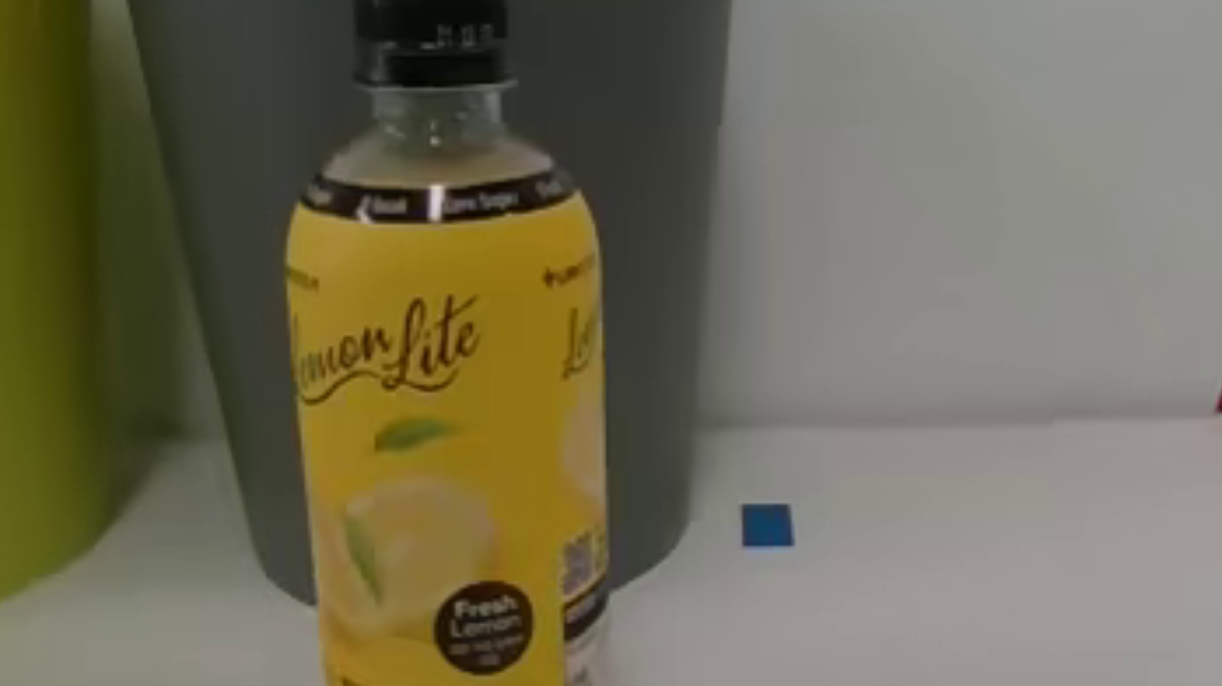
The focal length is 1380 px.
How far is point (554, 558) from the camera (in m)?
0.283
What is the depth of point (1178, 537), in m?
0.513
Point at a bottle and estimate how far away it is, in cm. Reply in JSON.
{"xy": [446, 316], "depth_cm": 25.7}
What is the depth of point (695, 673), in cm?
41.5
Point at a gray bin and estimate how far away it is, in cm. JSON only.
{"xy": [243, 26], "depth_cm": 36.9}
